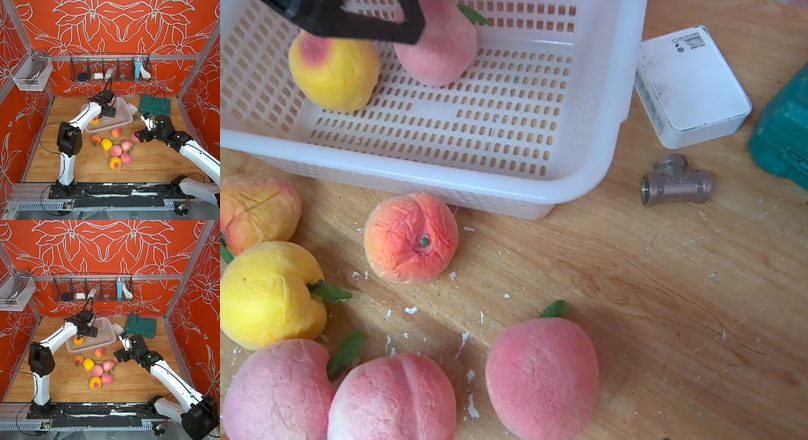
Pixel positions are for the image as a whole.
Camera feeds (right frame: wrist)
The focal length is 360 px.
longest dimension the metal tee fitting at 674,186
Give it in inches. Approximately 2.1 inches.
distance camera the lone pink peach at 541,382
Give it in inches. Approximately 8.1 inches.
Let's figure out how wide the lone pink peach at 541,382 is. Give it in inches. Approximately 2.8 inches.
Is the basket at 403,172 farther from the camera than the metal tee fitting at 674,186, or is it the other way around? The metal tee fitting.
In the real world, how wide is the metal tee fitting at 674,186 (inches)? Approximately 1.4 inches.
